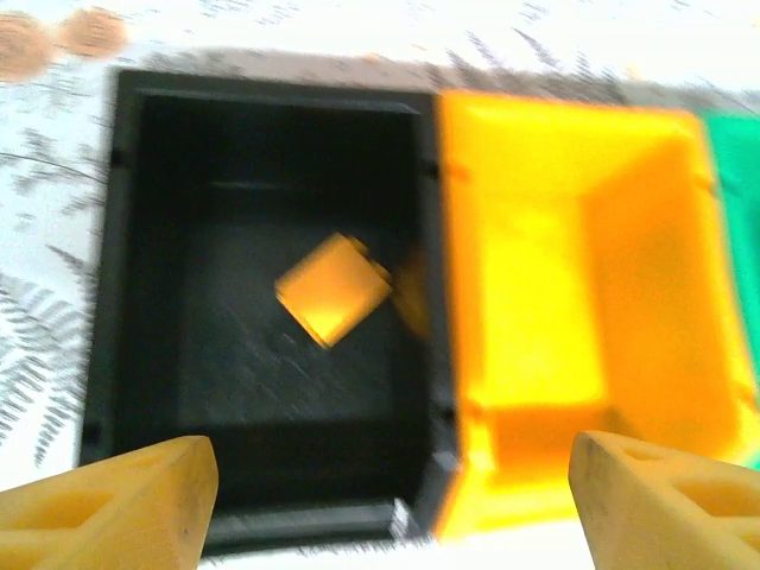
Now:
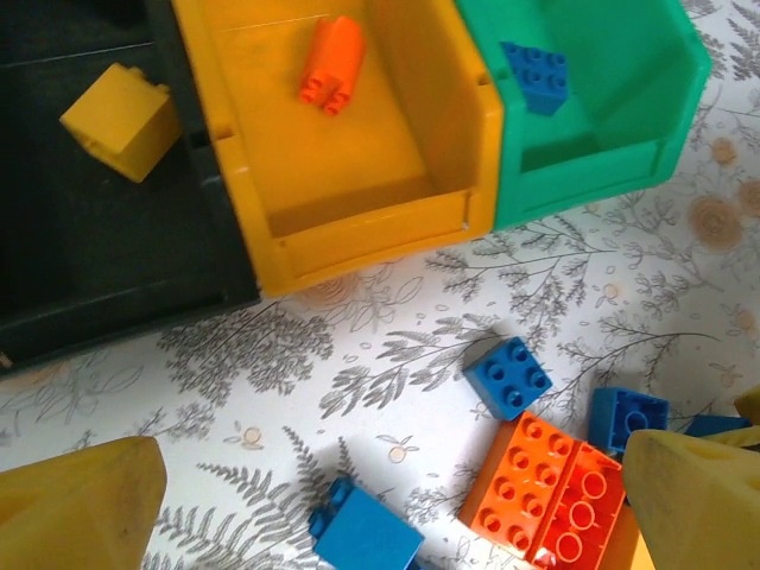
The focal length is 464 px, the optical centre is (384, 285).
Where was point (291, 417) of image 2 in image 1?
out of view
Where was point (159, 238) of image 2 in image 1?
[325, 411]
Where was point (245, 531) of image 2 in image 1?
out of view
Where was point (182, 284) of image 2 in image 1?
[360, 521]
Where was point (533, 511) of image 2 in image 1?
out of view
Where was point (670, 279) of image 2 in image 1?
out of view
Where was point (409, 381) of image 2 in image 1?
out of view
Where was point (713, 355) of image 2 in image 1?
out of view
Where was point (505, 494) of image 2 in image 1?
out of view
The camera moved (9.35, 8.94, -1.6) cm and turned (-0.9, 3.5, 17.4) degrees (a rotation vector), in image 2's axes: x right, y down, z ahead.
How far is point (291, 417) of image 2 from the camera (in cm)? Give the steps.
In image 1: out of view, so can't triangulate
Depth by eye ≈ 23.3 cm
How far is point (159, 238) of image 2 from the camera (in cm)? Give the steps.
In image 1: (325, 411)
Lens distortion: small
Corrected for the turn = (325, 411) rotated by (0.9, -3.5, -17.4) degrees = (336, 420)
Parallax in y = 420 − 238 = 182 px
Pixels from centre = 420 − 285 = 135 px
Depth = (focal length × move down − pixels from centre × move ahead) / parallax = (464 × 8.94 − 135 × (-1.6)) / 182 = (4148.16 − (-216)) / 182 = 4364.16 / 182 = 24.0 cm
